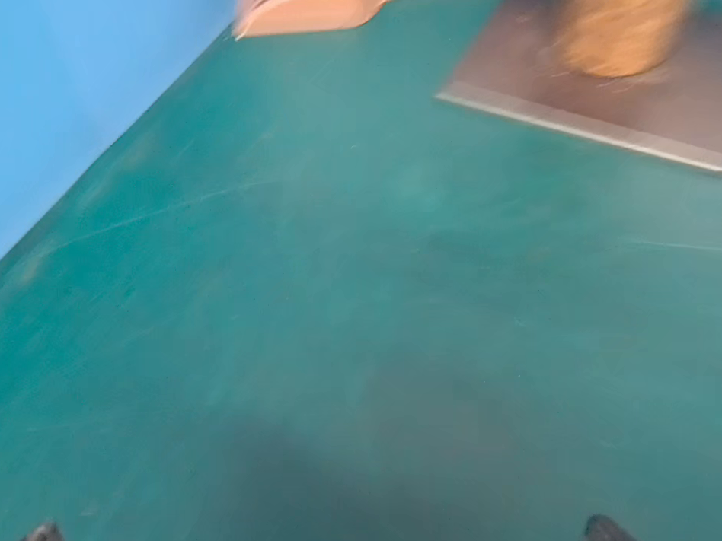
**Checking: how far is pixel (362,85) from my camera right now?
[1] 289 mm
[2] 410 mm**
1

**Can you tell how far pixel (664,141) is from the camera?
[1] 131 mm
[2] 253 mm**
2

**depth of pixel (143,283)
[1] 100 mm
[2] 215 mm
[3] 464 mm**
2

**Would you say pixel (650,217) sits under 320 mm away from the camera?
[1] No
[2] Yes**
2

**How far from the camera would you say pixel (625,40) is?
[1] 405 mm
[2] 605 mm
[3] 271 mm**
3

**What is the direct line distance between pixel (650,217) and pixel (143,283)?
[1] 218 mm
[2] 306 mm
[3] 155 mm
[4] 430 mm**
1

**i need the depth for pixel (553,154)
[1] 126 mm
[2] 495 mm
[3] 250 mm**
3

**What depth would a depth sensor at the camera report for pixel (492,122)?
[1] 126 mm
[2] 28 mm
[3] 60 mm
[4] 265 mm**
4

